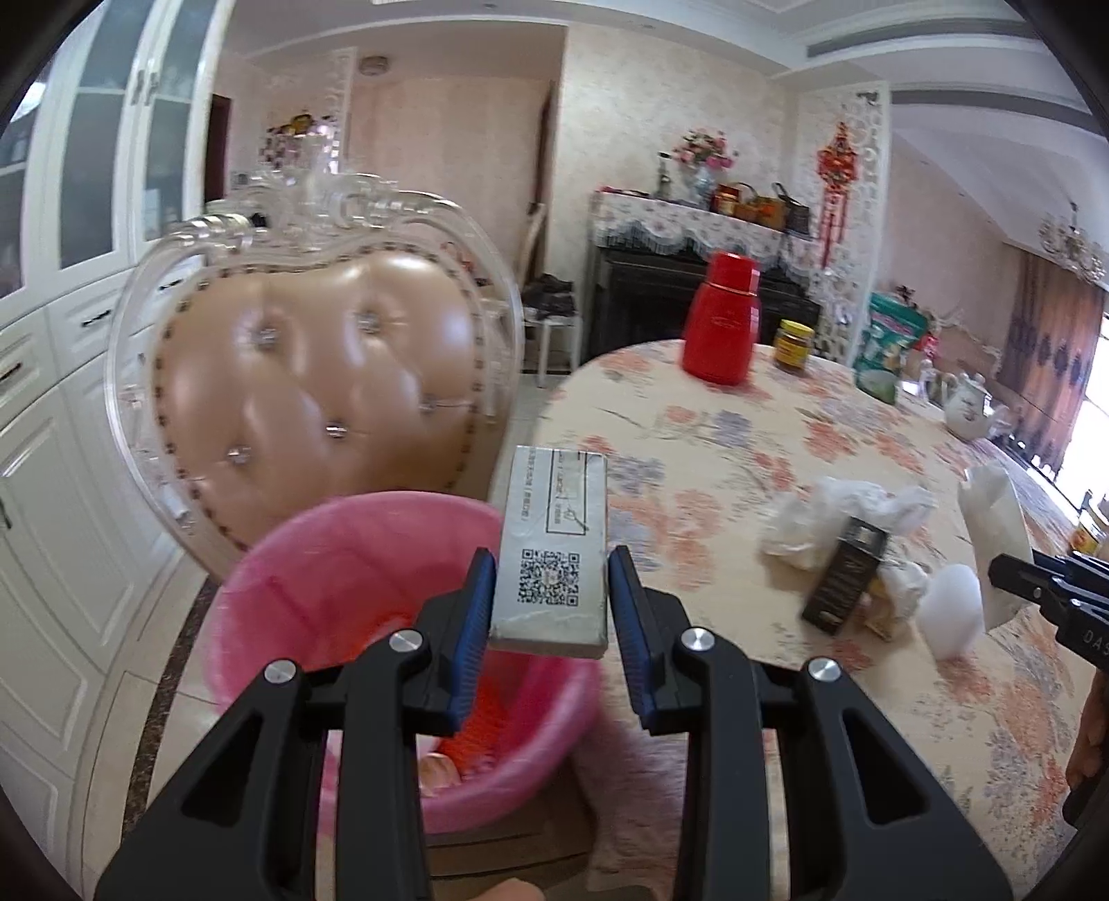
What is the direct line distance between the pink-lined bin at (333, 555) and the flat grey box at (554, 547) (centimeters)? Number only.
26
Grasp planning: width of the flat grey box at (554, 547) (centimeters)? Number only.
3
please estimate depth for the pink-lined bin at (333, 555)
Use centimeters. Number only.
30
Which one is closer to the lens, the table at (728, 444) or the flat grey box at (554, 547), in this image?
flat grey box
